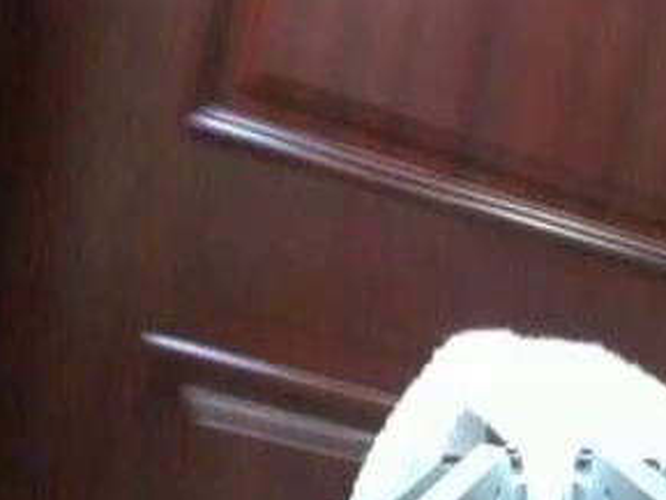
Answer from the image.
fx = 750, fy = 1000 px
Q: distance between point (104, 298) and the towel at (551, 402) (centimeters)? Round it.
48 cm
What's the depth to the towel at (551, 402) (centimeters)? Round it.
17 cm
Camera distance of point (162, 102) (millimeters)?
591 mm
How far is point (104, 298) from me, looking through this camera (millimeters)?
604 mm
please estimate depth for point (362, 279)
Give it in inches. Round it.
23 in
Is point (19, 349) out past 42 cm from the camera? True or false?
true
